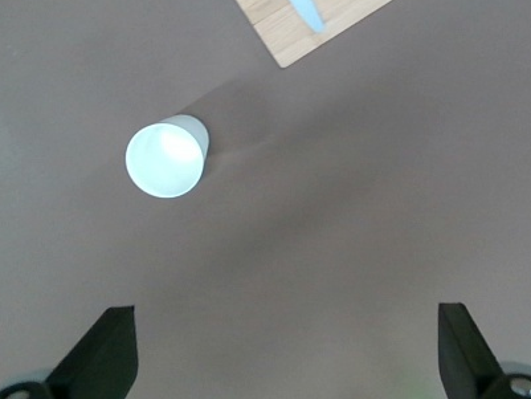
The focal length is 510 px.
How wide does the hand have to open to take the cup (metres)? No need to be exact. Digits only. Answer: 0.08
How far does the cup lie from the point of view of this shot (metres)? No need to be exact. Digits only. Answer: 0.51
